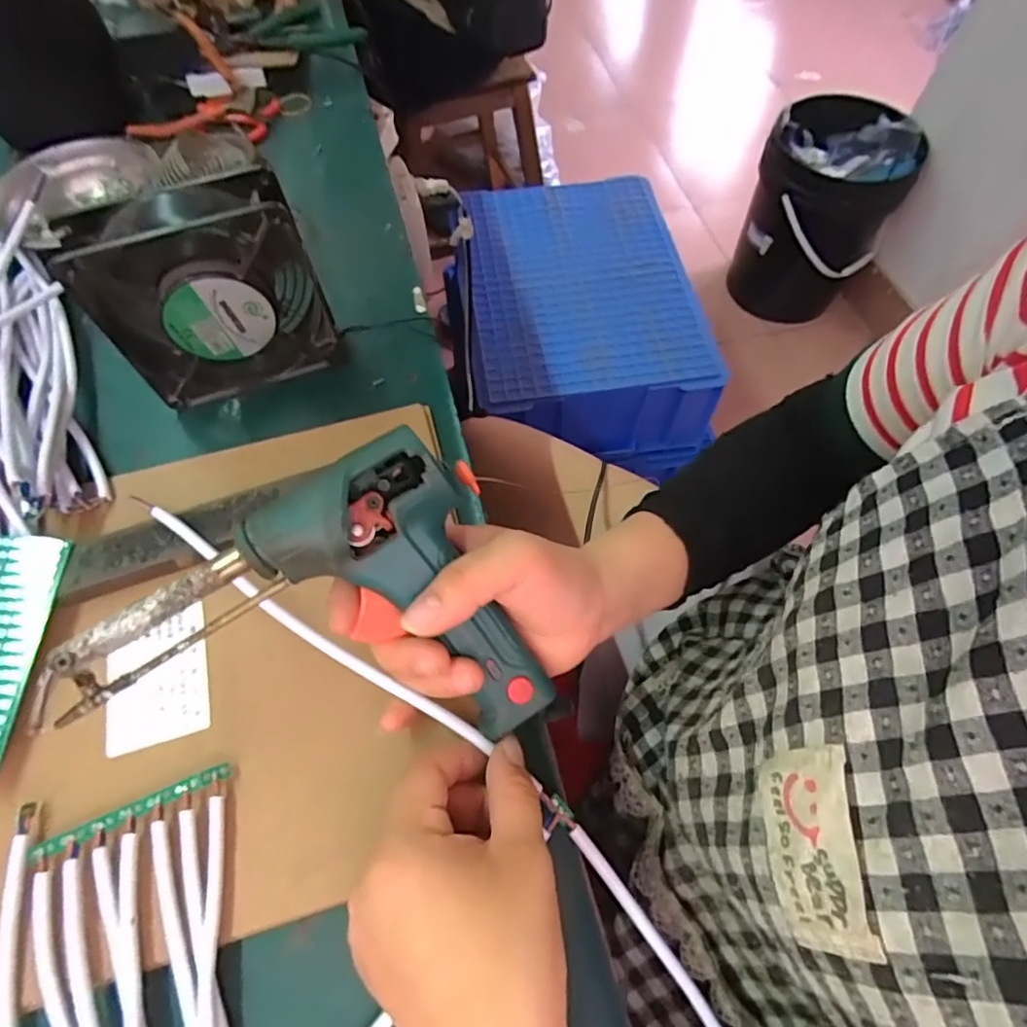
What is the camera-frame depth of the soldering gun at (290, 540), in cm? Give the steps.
Opposite edges: (30, 726), (463, 492)
Real size across the line of sight ≈ 22.2 cm
Apparent size = √((463 − 30)² + (726 − 492)²) = 492 px
Focal length ≈ 590 px
Distance from the camera = focal length × real size ÷ apparent size = 590 × 22.2 ÷ 492 = 26.6 cm
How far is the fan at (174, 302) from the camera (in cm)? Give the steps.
Opposite edges: (67, 293), (296, 222)
Real size across the line of sight ≈ 14.5 cm
Apparent size = √((296 − 67)² + (293 − 222)²) = 240 px
Distance from the camera = focal length × real size ÷ apparent size = 590 × 14.5 ÷ 240 = 35.6 cm
